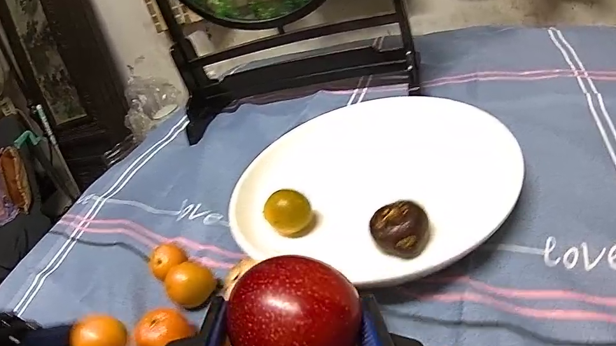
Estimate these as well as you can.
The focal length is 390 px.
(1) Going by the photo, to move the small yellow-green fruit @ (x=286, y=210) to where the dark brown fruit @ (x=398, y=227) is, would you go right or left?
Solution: right
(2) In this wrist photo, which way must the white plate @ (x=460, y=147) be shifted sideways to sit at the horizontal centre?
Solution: left
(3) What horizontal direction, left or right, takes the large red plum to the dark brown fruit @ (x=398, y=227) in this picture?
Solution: right
